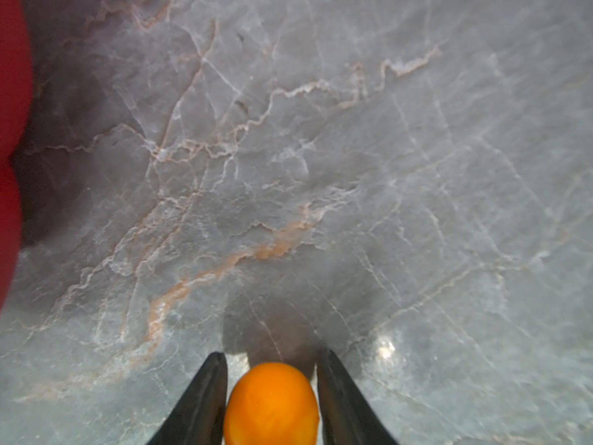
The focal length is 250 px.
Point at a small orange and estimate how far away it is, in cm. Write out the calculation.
Pixel: (271, 411)
Edges: (228, 403), (317, 403)
Size in the image = 317 − 228 = 89 px
Actual size ≈ 2.9 cm
Depth = focal length × actual size / size in the image = 250 × 2.9 / 89 = 8.1 cm
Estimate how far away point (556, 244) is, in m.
0.08
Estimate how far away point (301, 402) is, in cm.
8.1
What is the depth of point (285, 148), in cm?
8.4
